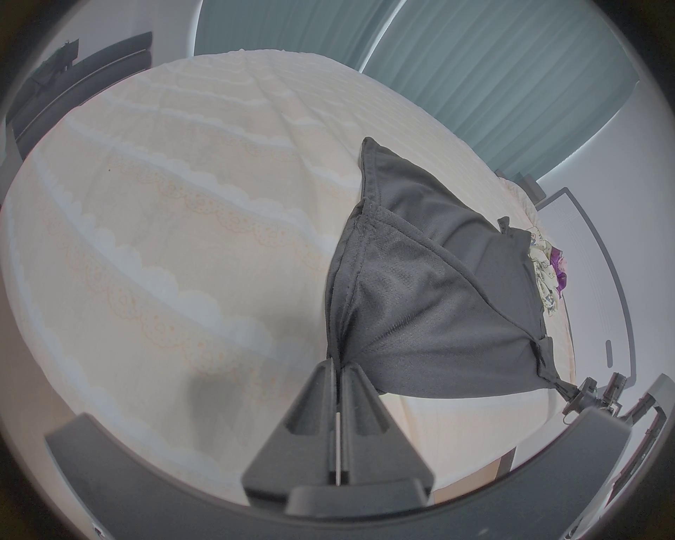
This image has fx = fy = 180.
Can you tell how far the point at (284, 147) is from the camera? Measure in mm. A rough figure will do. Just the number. 152
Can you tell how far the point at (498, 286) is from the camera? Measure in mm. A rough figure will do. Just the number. 213
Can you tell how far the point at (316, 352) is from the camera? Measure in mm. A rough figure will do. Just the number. 96
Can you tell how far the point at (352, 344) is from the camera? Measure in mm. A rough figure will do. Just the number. 109
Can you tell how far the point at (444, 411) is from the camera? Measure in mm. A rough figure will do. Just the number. 109
